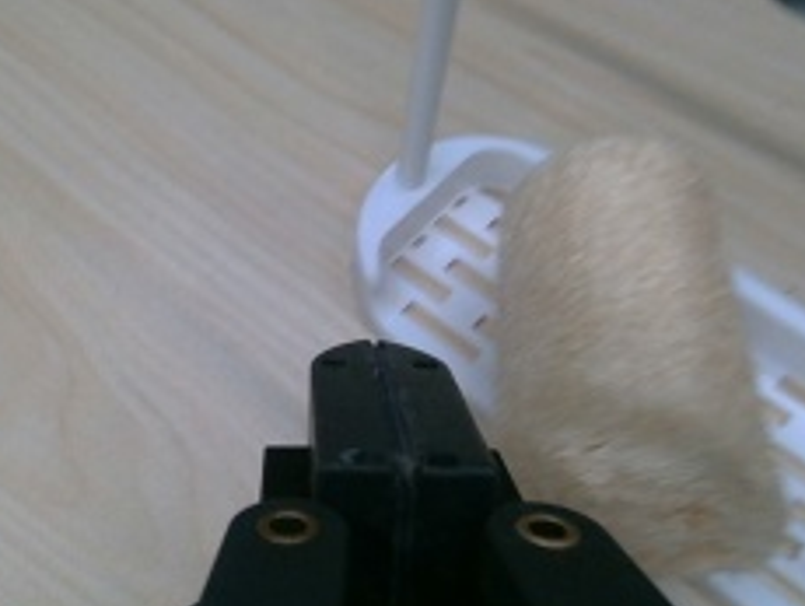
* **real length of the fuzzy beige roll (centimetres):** 8.1
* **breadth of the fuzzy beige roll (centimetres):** 4.2
